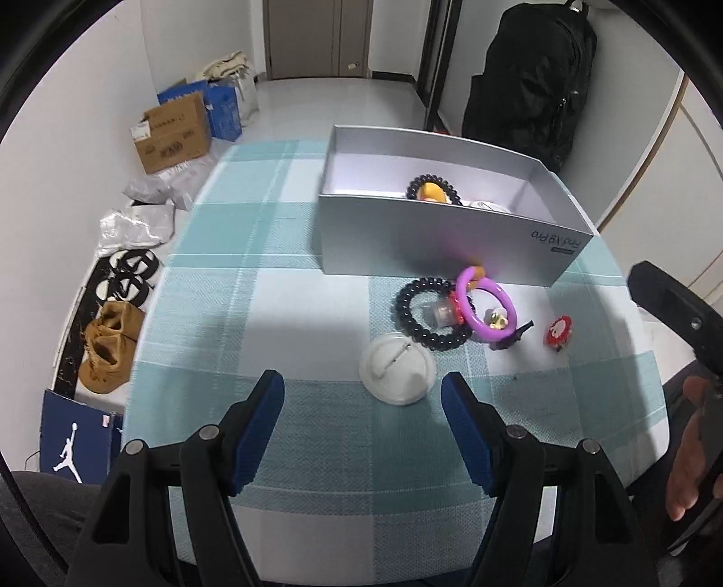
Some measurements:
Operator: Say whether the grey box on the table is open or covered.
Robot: The grey box is open at the top.
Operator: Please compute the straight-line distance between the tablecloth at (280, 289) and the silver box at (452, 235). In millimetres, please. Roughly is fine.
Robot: 109 millimetres.
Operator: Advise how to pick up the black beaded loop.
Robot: Grip it gently by one side and lift slowly.
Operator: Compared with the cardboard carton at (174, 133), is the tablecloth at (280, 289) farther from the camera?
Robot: No.
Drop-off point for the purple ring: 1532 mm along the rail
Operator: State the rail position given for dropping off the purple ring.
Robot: 1532 mm
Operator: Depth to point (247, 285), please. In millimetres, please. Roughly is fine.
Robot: 171 millimetres.
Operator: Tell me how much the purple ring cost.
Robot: Can't tell from the photo.
